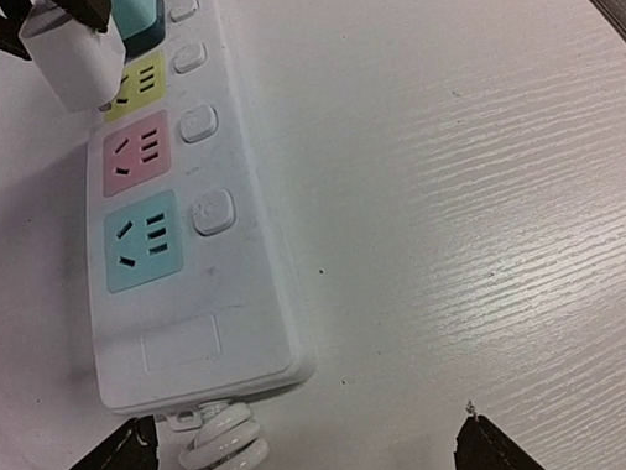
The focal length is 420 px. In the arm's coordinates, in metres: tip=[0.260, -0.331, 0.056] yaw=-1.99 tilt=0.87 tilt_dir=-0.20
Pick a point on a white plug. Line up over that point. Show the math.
White plug: pixel (78, 59)
Going straight down, the gripper lands at: (342, 430)
Offset right in the image ≈ -0.079 m
Offset up in the image ≈ 0.120 m
Image right, in the arm's axes = (cos(yaw), sin(yaw)) = (cos(-1.99), sin(-1.99)) = (-0.407, -0.913)
Image up, in the arm's axes = (-sin(yaw), cos(yaw)) = (0.913, -0.407)
Move = offset right × image right + offset up × image up = -0.079 × (-0.407, -0.913) + 0.120 × (0.913, -0.407) = (0.142, 0.023) m
Goal = tip + move = (0.260, -0.331) + (0.142, 0.023) = (0.402, -0.308) m
Distance to move = √(0.142² + 0.023²) = 0.144 m
Lined up before the move (within 0.02 m)? 0.144 ≥ 0.02, so no
